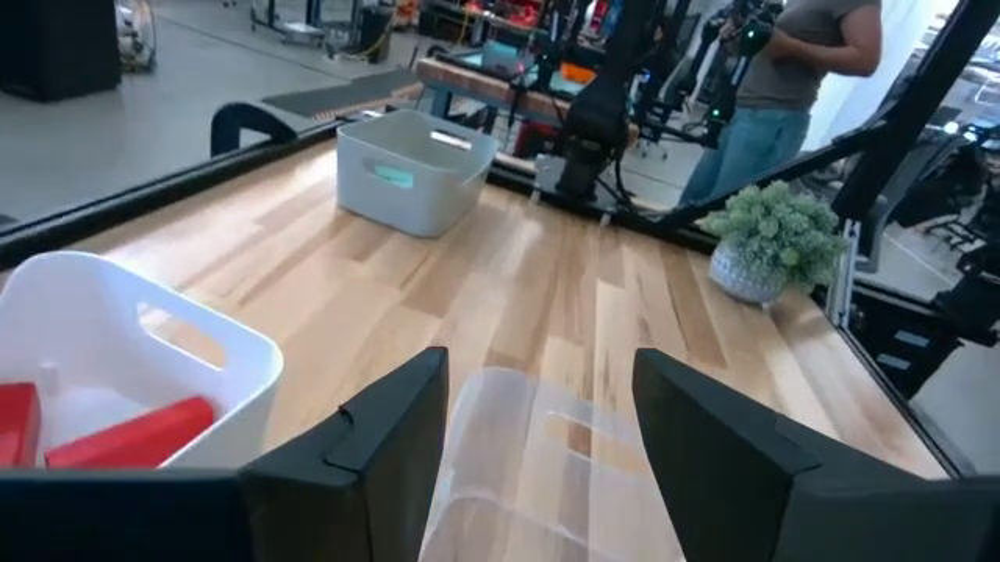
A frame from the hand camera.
1. Do you need to move left to be aligned with the white bin at (422, 194)? True or false?
True.
2. Do you need to move left to be aligned with the red bar at (136, 444)? True or false?
True.
3. Would a 7.3 inches advance of the TCP along its approach vector fall short of the white bin at (422, 194)? True or false?
True.
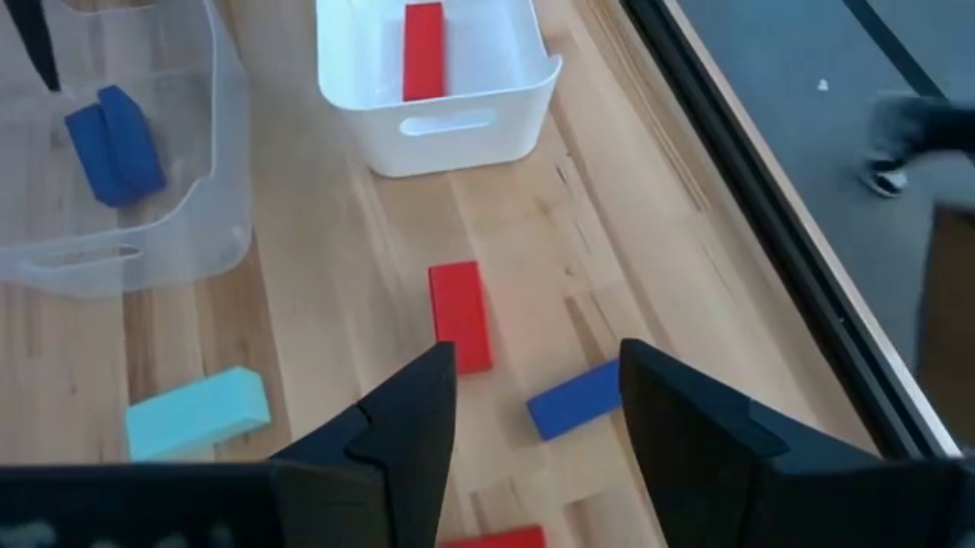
4. Do you need to move left to be aligned with the red block at (454, 279)? True or false?
True.
5. Do you need to move left to be aligned with the teal block at (215, 408)? True or false?
True.
6. Would a 8 inches advance of the TCP along its approach vector fall short of the teal block at (215, 408)? True or false?
False.
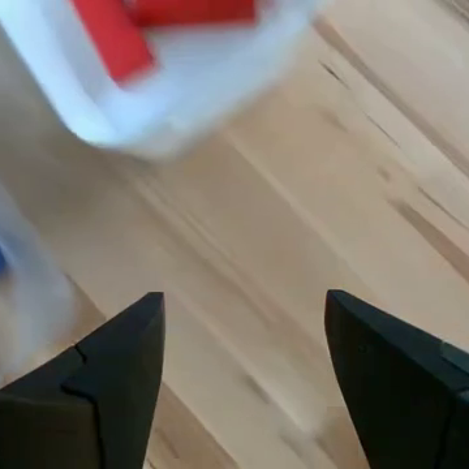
7. Do you need to move left to be aligned with the red block at (116, 34)? True or false?
True.
8. Would a 20 inches advance of the TCP along its approach vector fall short of the red block at (116, 34)? True or false?
False.
